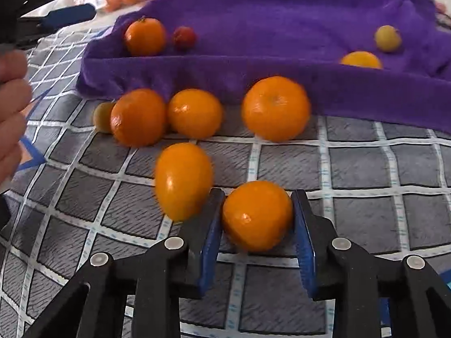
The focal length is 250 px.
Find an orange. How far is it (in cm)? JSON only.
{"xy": [256, 216], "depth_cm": 9.6}
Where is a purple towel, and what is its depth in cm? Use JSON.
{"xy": [277, 26], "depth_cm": 25.6}
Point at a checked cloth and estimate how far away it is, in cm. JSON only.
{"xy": [354, 177], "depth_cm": 13.6}
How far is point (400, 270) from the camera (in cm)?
6.4
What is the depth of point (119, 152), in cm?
15.4
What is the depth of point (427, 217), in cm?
11.4
